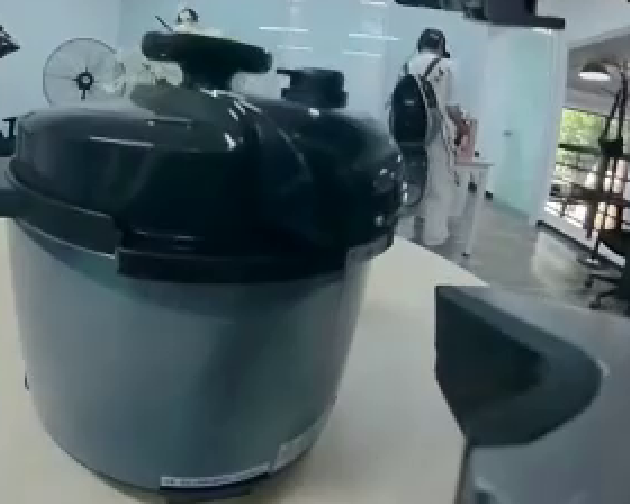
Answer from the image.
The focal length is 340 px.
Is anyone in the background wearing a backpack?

Yes, a person in the background has a dark backpack on.

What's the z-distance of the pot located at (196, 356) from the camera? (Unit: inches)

5.6 in

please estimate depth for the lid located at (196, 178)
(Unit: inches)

4.5 in

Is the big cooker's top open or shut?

Shut

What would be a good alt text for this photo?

A rounded cooker with a dark lid sits on a pale table in a bright room, with a person standing behind it.

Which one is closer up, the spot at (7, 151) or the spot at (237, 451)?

The spot at (237, 451)

